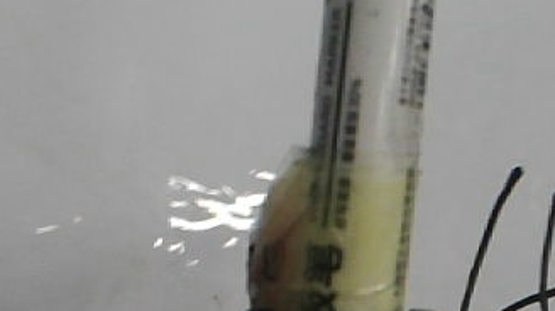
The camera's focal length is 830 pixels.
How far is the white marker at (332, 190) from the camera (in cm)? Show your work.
True size ≈ 2.0 cm
Opposite edges: (274, 184), (412, 200)
Size in pixels = √((412 − 274)² + (200 − 184)²) = 139 px
Depth = focal length × true size ÷ size in pixels = 830 × 2.0 ÷ 139 = 11.9 cm
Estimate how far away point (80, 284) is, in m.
0.213
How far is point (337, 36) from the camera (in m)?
0.109
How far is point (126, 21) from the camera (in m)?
0.219
